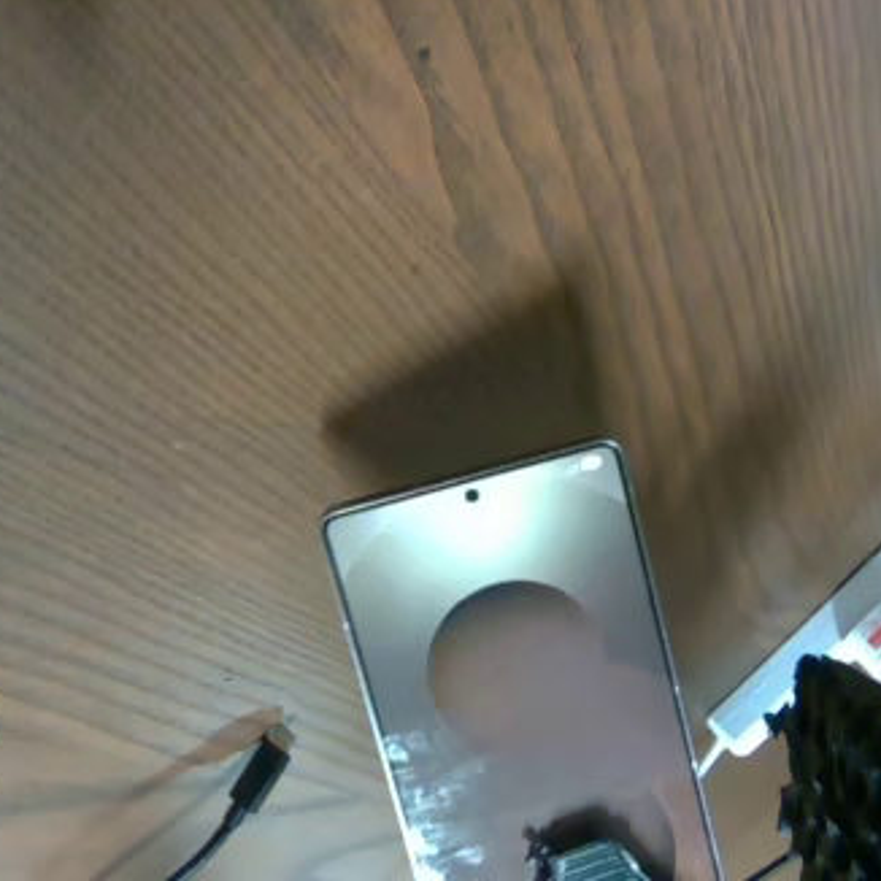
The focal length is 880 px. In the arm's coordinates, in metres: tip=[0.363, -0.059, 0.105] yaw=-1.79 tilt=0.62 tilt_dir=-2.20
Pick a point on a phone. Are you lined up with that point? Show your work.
Phone: at (504, 614)
Spot straight below the gripper: (68, 249)
Gap right in the picture ≈ 0.067 m
Gap up in the picture ≈ -0.092 m
Picture right, in the arm's axes = (cos(yaw), sin(yaw)) = (cos(-1.79), sin(-1.79)) = (-0.217, -0.976)
Picture up, in the arm's axes = (-sin(yaw), cos(yaw)) = (0.976, -0.217)
Move = gap right × picture right + gap up × picture up = 0.067 × (-0.217, -0.976) + (-0.092) × (0.976, -0.217) = (-0.104, -0.045) m
Target = tip + move = (0.363, -0.059) + (-0.104, -0.045) = (0.259, -0.104) m
Length of the move = √((-0.104)² + (-0.045)²) = 0.113 m
Lined up (within 0.02 m)? 0.113 ≥ 0.02, so no
